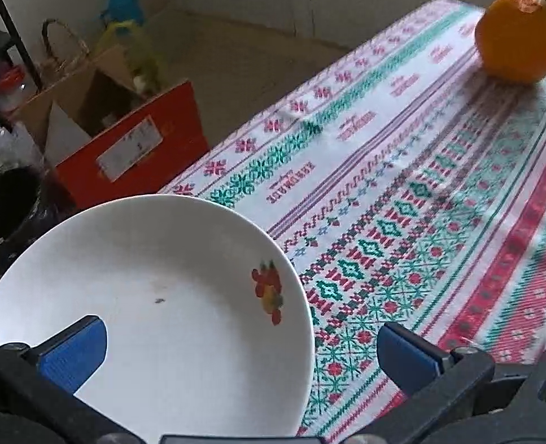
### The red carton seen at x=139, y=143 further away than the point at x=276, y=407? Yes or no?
Yes.

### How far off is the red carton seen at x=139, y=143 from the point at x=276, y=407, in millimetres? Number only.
685

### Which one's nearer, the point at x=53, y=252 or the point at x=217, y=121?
point at x=53, y=252

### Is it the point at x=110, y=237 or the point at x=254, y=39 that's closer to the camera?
point at x=110, y=237

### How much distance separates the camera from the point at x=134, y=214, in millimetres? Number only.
229

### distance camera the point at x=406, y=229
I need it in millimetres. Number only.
236

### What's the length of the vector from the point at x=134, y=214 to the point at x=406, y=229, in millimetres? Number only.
156

